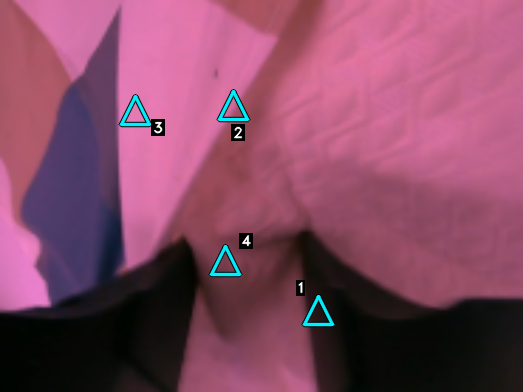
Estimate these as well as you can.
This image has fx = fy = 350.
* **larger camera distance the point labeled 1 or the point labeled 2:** the point labeled 2
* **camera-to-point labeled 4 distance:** 14 cm
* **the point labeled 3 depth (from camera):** 15 cm
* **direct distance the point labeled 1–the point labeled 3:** 11 cm
